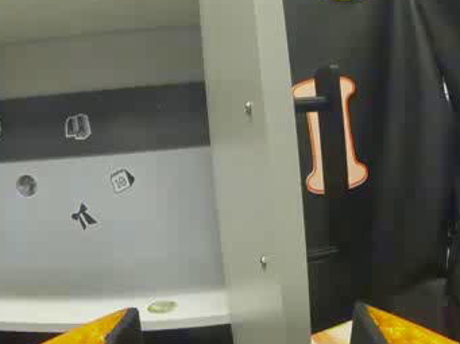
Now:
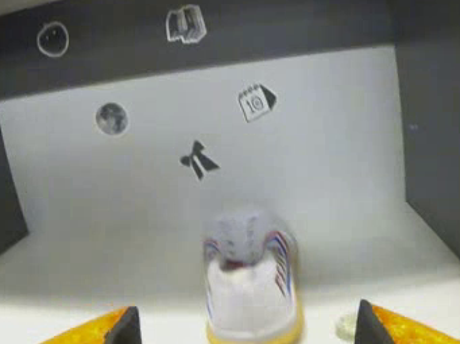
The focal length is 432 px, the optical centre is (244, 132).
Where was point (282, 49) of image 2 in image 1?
[139, 146]
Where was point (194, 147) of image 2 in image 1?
[81, 208]
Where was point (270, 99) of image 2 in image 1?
[130, 179]
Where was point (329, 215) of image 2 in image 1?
[166, 257]
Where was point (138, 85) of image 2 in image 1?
[45, 164]
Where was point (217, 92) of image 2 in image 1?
[97, 172]
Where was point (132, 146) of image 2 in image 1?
[39, 204]
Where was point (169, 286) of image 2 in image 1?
[56, 289]
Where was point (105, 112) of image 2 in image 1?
[22, 180]
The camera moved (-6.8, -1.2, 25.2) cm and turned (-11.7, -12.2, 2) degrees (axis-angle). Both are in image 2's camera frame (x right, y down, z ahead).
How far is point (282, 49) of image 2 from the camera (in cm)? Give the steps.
Same point in image 1: (139, 146)
Lens distortion: too large to triangulate
Depth ≈ 45.7 cm
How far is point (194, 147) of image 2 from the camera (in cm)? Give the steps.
Same point in image 1: (81, 208)
Lens distortion: too large to triangulate
Depth ≈ 47.6 cm
